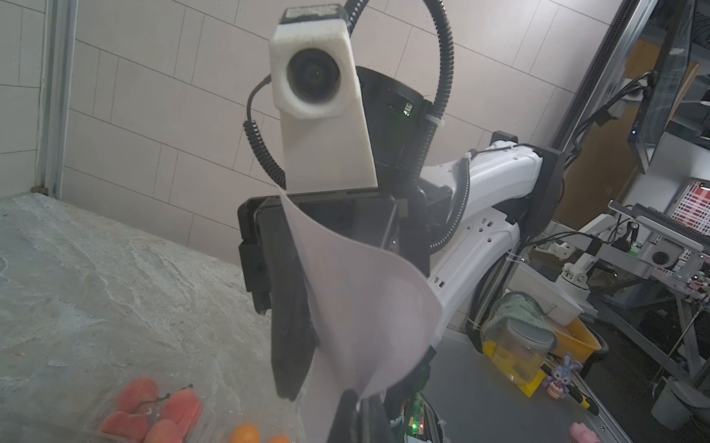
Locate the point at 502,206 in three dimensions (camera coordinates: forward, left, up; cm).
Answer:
(42.3, -19.2, 1.8)

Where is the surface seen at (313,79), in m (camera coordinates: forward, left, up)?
(0.152, 0.019, 0.062)

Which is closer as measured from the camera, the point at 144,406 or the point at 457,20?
the point at 144,406

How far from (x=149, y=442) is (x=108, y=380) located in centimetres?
12.5

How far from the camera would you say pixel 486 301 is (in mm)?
727

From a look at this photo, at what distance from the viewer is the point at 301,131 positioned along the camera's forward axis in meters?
0.161

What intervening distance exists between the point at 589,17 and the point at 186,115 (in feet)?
2.615

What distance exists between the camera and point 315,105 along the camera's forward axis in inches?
6.10

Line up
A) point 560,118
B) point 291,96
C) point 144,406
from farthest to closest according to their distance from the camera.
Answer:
1. point 560,118
2. point 144,406
3. point 291,96

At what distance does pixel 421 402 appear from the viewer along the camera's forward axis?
0.529 metres

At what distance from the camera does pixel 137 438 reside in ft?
1.065

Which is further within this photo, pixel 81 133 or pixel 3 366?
pixel 81 133

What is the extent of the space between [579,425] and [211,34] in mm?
956

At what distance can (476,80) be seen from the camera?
63.6 centimetres

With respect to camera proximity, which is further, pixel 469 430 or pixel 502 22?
pixel 502 22

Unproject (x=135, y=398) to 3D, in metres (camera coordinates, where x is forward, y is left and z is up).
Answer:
(0.351, 0.227, -0.172)

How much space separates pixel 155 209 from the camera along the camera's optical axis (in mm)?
736

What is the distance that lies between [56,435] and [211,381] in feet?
0.506

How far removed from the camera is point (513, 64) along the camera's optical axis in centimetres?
62.6

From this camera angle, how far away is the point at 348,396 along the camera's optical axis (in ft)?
0.294

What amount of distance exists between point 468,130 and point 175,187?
2.074 feet

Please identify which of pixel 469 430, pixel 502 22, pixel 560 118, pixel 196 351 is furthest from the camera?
pixel 560 118

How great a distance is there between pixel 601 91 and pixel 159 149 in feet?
2.883
